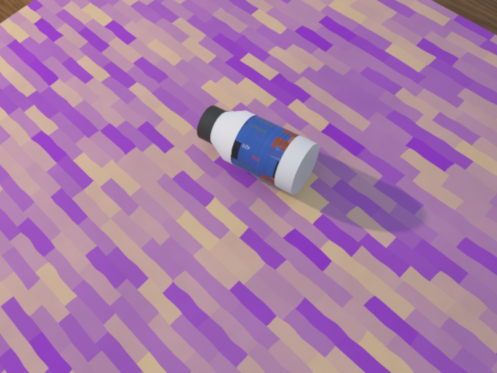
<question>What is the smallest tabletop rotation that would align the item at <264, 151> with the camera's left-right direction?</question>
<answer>Approx. 32°.</answer>
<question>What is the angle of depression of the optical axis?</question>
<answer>Approx. 61°.</answer>
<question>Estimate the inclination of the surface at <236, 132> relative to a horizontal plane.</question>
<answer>Approx. 21°.</answer>
